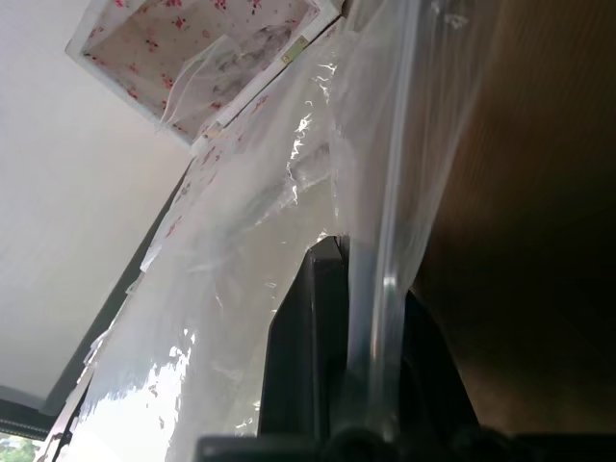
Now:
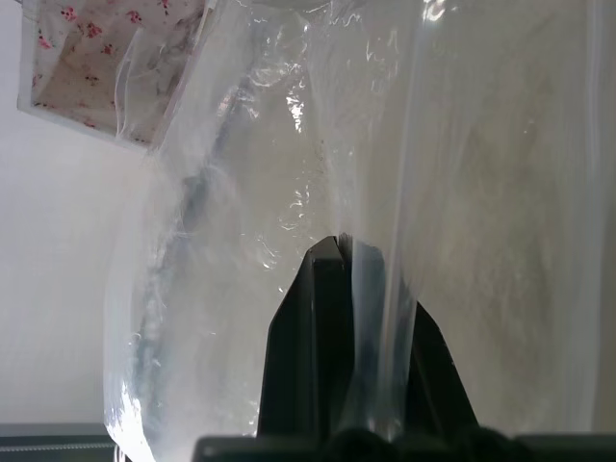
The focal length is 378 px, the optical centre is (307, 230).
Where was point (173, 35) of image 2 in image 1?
[253, 41]
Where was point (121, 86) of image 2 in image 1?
[180, 64]
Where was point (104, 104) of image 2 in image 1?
[155, 74]
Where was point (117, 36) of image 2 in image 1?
[195, 14]
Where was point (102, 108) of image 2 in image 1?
[151, 78]
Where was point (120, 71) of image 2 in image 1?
[184, 49]
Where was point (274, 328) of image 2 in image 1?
on the gripper
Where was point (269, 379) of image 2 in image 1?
on the gripper
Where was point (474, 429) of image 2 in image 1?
on the gripper
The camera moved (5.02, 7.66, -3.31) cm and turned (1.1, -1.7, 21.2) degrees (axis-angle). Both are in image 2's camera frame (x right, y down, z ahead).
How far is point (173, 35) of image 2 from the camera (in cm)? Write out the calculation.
Match in image 1: (253, 41)
Lens distortion: small
Without the rotation = (253, 41) rotated by (-1.1, 1.7, -21.2) degrees = (202, 81)
Disparity in y = 81 - 35 = 46 px
Pixels from centre = 81 - 230 = -149 px
Depth = (focal length * move down - pixels from centre * move ahead) / disparity = (378 * 7.66 - (-149) * (-3.31)) / 46 = (2895.48 - 493.19) / 46 = 2402.29 / 46 = 52.2 cm
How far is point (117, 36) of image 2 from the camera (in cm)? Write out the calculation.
Match in image 1: (195, 14)
Lens distortion: small
Without the rotation = (195, 14) rotated by (-1.1, 1.7, -21.2) degrees = (140, 77)
Disparity in y = 77 - 36 = 41 px
Pixels from centre = 77 - 230 = -153 px
Depth = (focal length * move down - pixels from centre * move ahead) / disparity = (378 * 7.66 - (-153) * (-3.31)) / 41 = (2895.48 - 506.43) / 41 = 2389.05 / 41 = 58.3 cm
